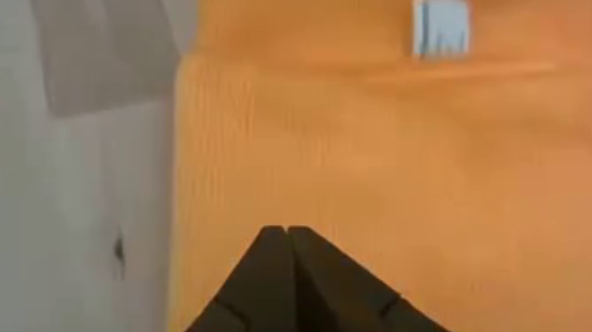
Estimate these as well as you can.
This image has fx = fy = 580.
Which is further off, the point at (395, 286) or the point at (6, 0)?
point at (6, 0)
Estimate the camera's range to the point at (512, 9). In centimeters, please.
20.7
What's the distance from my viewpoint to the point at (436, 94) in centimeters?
19.2
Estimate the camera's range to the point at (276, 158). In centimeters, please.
16.8
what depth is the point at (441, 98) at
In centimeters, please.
19.2
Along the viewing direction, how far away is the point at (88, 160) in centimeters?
17.1
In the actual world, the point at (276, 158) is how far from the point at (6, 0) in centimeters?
11.7
